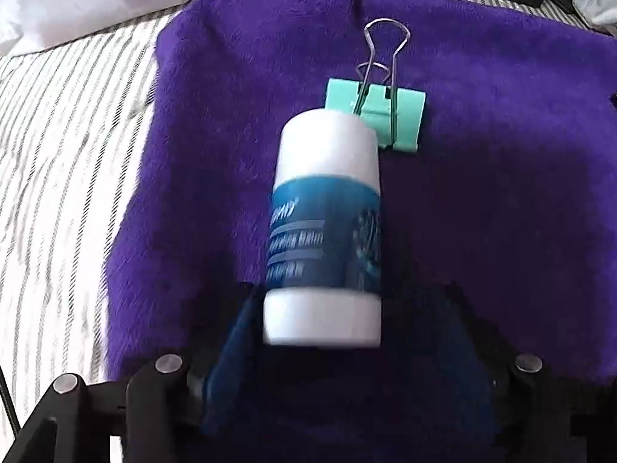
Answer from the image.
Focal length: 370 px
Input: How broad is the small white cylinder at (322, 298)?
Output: 3.3 centimeters.
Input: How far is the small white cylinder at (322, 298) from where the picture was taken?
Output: 9.7 centimeters.
